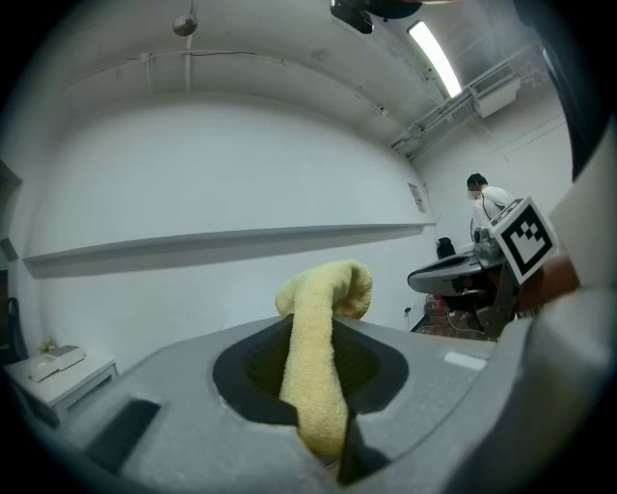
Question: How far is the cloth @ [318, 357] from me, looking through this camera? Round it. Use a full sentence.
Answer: The estimated depth of the cloth @ [318, 357] from the camera is 8cm.

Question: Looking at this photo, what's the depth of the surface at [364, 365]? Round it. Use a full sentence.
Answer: The picture puts the surface at [364, 365] at a depth of 6cm.

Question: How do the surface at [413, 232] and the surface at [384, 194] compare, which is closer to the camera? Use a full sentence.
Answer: Of the surface at [413, 232] and the surface at [384, 194], the camera is closer to the surface at [384, 194].

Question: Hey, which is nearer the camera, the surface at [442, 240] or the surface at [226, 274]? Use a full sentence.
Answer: Of the surface at [226, 274] and the surface at [442, 240], the one nearer the lens is the surface at [226, 274].

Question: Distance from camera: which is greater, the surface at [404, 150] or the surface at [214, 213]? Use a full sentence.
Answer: Out of the surface at [404, 150] and the surface at [214, 213], the one further from the camera is the surface at [404, 150].

